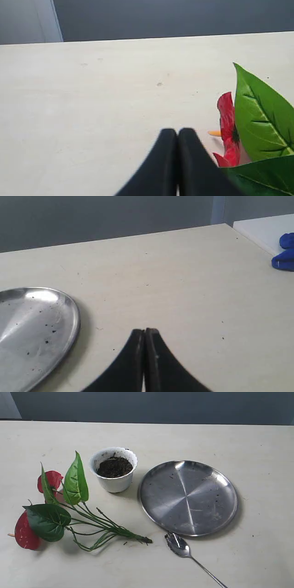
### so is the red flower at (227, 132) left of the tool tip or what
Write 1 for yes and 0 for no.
0

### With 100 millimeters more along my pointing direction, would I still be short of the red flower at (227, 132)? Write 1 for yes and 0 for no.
1

